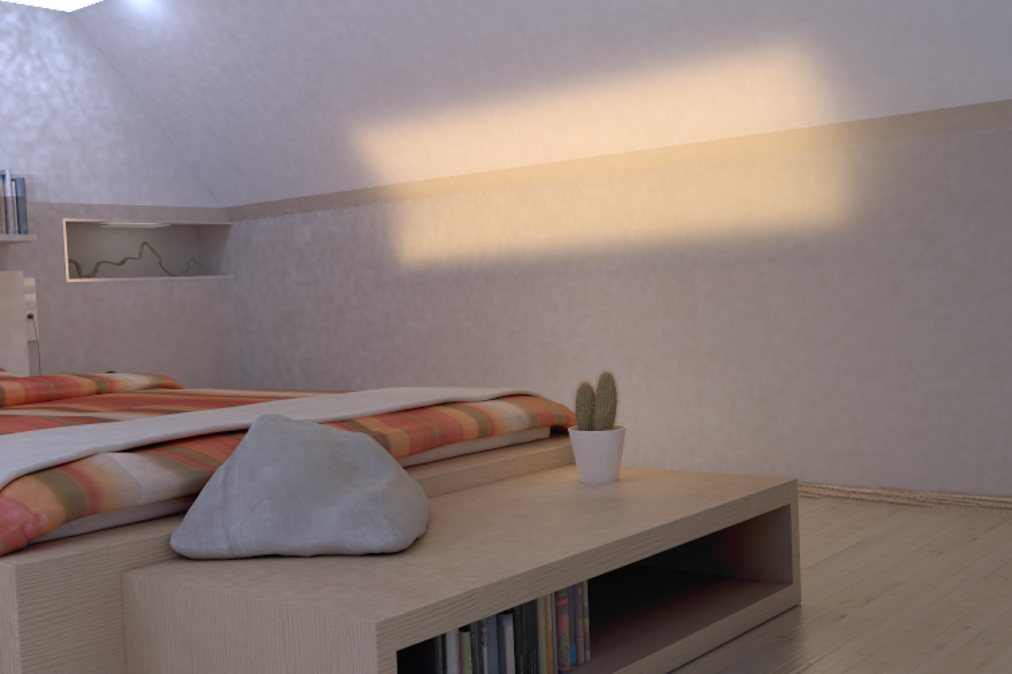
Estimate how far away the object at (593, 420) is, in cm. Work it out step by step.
Edge pixels: (586, 381), (606, 483)
Real span ≈ 25.9 cm
Span in the image = √((606 - 586)² + (483 - 381)²) = 104 px
Focal length ≈ 1190 px
Depth = focal length · real span / span in the image = 1190 · 25.9 / 104 = 296.4 cm
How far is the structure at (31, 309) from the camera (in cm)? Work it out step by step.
Edge pixels: (28, 277), (33, 341)
Real span ≈ 29.5 cm
Span in the image = √((33 - 28)² + (341 - 277)²) = 64 px
Depth = focal length · real span / span in the image = 1190 · 29.5 / 64 = 548.5 cm
